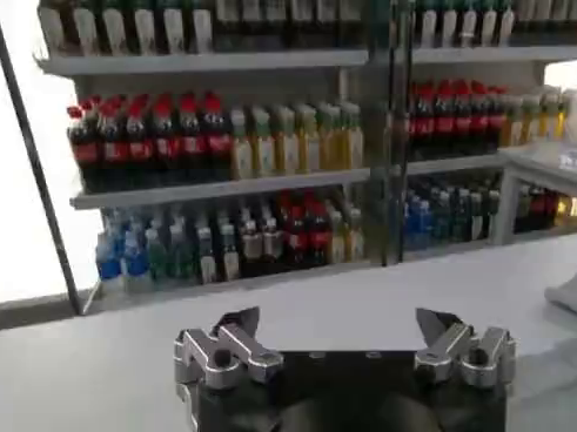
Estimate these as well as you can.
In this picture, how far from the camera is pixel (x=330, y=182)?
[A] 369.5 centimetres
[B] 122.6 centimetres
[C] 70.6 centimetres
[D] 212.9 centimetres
B

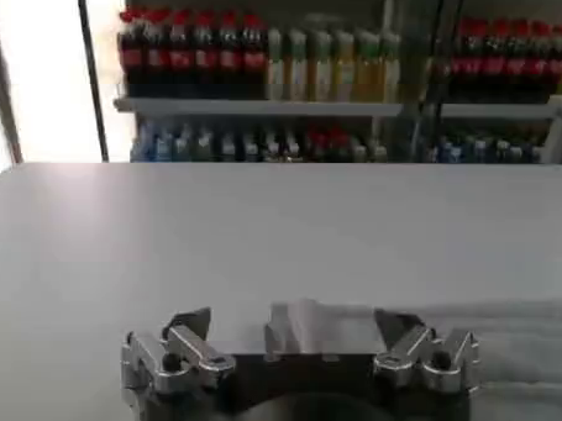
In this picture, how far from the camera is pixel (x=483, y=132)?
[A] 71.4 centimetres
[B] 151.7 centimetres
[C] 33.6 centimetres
B

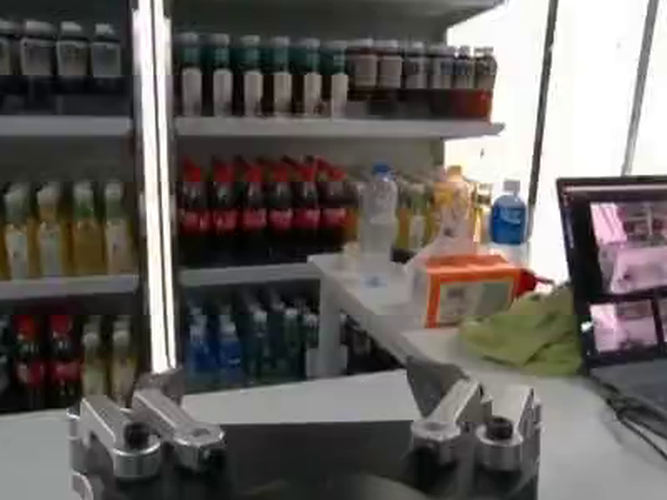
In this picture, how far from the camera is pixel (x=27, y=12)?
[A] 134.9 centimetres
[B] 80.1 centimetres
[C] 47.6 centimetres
A

